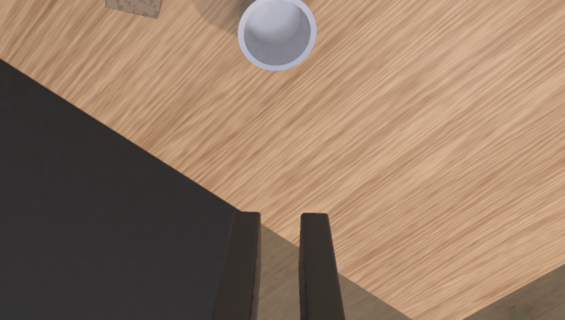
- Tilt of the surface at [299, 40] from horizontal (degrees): 86°
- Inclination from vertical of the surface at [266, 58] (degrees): 2°
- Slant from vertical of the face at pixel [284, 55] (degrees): 3°
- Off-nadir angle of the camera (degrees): 38°
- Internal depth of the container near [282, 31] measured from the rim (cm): 3 cm
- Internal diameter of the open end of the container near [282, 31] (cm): 4 cm
